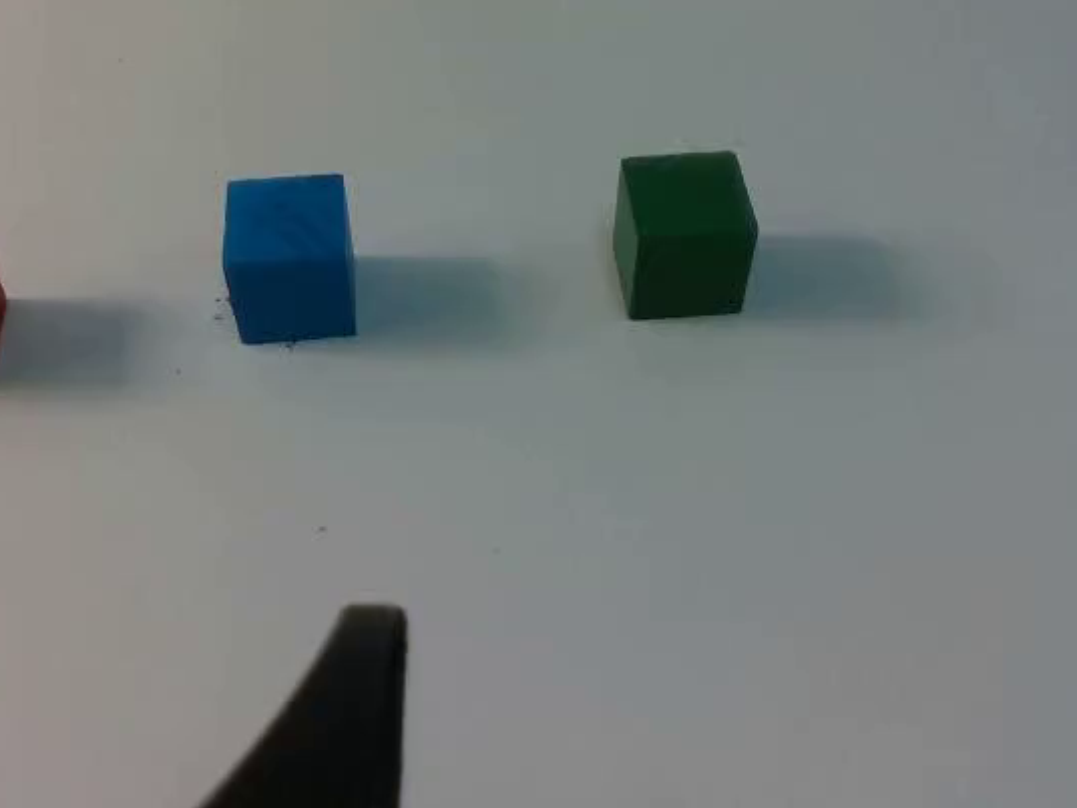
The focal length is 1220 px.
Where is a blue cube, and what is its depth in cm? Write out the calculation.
Location: (290, 260)
Opposite edges: (283, 178), (293, 343)
Span in pixels = √((293 − 283)² + (343 − 178)²) = 165 px
Real span ≈ 6.9 cm
Distance from the camera = focal length × real span ÷ span in pixels = 1220 × 6.9 ÷ 165 = 51.0 cm
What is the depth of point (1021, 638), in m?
0.420
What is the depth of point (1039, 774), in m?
0.389
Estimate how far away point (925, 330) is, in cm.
51.3
